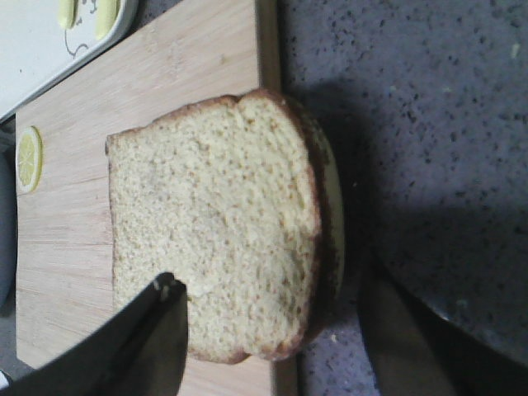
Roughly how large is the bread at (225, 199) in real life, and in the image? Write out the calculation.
Real span ≈ 10.8 cm
Edges: (220, 97), (233, 362)
Span in the image = sqrt((233 - 220)^2 + (362 - 97)^2) = 265 px
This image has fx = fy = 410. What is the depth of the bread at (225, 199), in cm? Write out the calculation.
Depth = focal length * real span / span in the image = 410 * 10.8 / 265 = 16.7 cm
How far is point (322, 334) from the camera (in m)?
0.174
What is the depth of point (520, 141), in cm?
12.8
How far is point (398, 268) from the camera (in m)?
0.153
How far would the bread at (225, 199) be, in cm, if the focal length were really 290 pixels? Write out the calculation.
Depth = focal length * real span / span in the image = 290 * 10.8 / 265 = 11.8 cm
